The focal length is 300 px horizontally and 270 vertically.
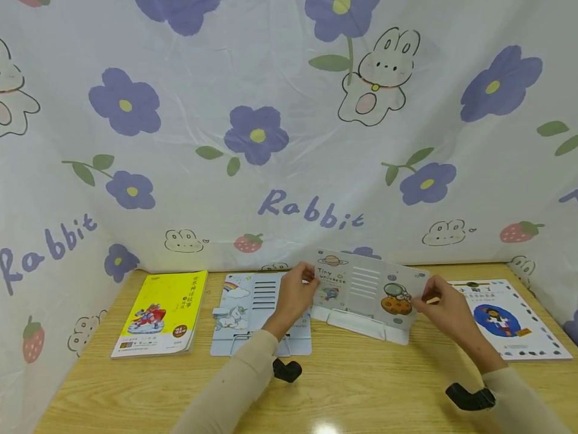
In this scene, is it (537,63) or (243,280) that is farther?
(243,280)

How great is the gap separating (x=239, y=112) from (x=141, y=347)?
1.828 feet

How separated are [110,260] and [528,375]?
2.989ft

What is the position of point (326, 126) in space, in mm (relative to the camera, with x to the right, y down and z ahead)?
(65, -177, 521)

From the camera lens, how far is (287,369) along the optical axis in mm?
483

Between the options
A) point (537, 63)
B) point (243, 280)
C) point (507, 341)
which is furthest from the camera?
point (243, 280)

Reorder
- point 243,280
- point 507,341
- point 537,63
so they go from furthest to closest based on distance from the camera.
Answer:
1. point 243,280
2. point 507,341
3. point 537,63

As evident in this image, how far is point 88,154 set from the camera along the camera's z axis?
0.56 metres

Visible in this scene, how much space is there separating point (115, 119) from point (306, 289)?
0.49 m

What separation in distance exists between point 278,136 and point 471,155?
361mm

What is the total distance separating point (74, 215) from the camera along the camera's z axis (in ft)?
1.96

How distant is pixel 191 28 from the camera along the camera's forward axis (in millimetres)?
422

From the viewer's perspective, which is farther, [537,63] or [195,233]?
[195,233]

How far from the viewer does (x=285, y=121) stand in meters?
0.51

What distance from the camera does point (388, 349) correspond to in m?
0.60

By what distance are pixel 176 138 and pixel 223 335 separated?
1.482 feet

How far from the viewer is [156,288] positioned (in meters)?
0.74

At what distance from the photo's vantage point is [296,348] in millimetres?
601

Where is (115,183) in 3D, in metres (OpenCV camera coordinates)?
(-0.360, -0.077, 0.600)

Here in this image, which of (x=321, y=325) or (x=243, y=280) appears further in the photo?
(x=243, y=280)

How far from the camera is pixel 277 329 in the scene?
1.656ft

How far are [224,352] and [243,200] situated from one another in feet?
1.14

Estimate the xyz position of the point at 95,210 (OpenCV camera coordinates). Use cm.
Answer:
(-43.8, -1.6, 65.2)
